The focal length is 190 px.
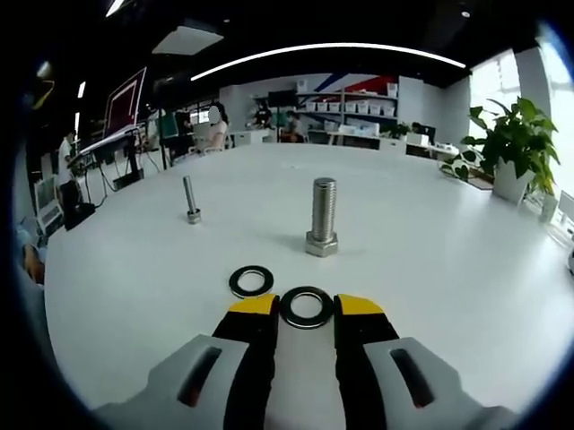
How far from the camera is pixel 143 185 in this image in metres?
0.39

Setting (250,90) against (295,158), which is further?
(250,90)

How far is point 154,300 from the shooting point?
0.10 m

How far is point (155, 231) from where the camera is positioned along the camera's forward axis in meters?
0.19

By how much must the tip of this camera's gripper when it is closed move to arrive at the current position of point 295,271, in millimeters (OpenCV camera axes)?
(-13, -9, 19)

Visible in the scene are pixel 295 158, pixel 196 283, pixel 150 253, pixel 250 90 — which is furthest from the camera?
pixel 250 90

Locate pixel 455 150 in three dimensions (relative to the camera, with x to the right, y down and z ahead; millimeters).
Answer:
(2479, -1001, 2104)

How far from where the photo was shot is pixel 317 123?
413.0 cm

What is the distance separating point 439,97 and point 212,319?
5.01 meters

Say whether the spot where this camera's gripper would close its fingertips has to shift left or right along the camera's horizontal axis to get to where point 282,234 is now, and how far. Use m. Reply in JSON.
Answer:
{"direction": "left", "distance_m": 0.028}

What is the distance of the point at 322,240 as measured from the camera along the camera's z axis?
0.16 m

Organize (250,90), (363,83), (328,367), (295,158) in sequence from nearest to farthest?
(328,367) → (295,158) → (363,83) → (250,90)

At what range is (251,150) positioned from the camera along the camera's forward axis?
794 mm

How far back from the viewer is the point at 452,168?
1.385 ft

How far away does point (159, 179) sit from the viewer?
0.43 meters

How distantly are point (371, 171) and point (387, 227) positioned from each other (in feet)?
0.96

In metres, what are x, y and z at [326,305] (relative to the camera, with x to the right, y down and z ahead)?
(0.019, 0.059, 0.111)

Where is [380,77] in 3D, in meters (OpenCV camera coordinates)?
(1.916, -3.149, 3.253)

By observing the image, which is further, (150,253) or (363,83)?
(363,83)

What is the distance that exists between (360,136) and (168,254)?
285.9 centimetres

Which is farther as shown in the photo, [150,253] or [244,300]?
[150,253]

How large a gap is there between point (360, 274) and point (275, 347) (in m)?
0.09

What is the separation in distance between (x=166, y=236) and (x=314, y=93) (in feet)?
15.59

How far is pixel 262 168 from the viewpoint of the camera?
467 millimetres

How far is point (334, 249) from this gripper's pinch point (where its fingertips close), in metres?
0.05

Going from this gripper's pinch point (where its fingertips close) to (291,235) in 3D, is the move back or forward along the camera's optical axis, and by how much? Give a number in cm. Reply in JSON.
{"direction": "forward", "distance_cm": 6.8}

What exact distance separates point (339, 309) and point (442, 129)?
4723 millimetres
